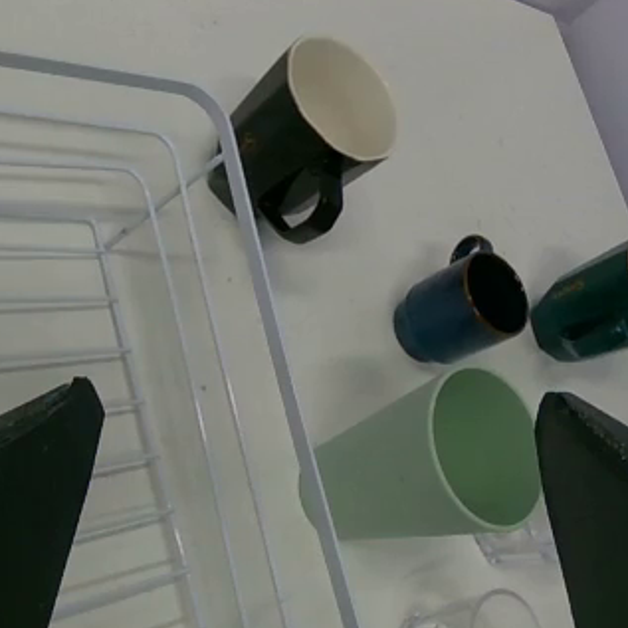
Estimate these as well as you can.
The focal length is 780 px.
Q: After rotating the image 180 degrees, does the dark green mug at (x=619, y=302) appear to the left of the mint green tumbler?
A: Yes.
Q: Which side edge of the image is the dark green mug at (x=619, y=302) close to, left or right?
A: Right.
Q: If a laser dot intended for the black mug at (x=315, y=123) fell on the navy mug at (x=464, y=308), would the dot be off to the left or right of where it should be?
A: Right.
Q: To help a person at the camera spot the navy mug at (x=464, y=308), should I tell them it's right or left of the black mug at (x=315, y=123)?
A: Right.
